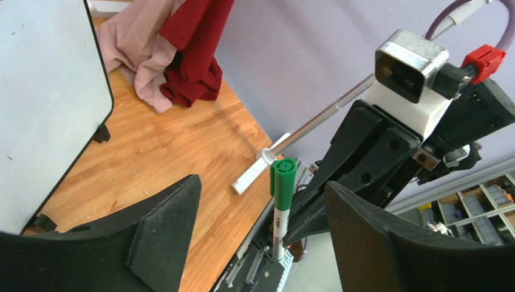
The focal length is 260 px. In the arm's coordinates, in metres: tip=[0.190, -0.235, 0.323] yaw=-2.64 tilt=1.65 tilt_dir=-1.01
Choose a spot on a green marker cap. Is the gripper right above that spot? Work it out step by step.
Green marker cap: at (283, 167)
Spot straight below the gripper: (260, 181)
Offset right in the image ~ 0.002 m
Offset up in the image ~ 0.001 m
Image right, in the arm's axes = (cos(yaw), sin(yaw)) = (cos(-2.64), sin(-2.64)) = (-0.877, -0.481)
Image up, in the arm's axes = (-sin(yaw), cos(yaw)) = (0.481, -0.877)
Move = offset right * image right + offset up * image up = 0.002 * (-0.877, -0.481) + 0.001 * (0.481, -0.877) = (-0.001, -0.002) m
Goal = tip + move = (0.190, -0.235) + (-0.001, -0.002) = (0.189, -0.237) m
Length of the move = sqrt((-0.001)**2 + (-0.002)**2) = 0.002 m
Lined up (within 0.02 m)? 0.002 < 0.02, so yes
